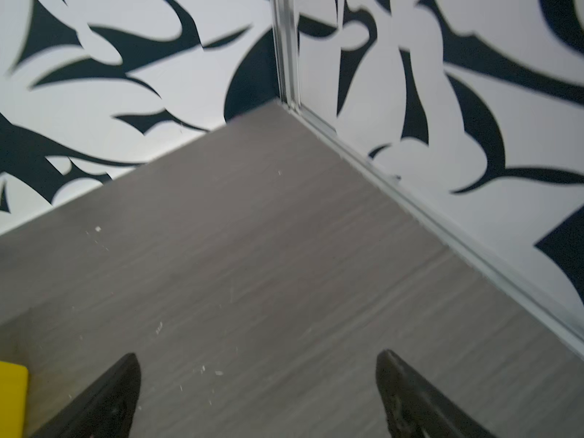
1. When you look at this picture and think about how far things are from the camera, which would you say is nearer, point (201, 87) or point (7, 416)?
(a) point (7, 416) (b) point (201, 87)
a
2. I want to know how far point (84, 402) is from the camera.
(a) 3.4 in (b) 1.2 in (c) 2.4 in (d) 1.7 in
c
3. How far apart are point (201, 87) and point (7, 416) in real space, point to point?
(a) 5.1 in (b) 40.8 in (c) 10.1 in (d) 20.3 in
d
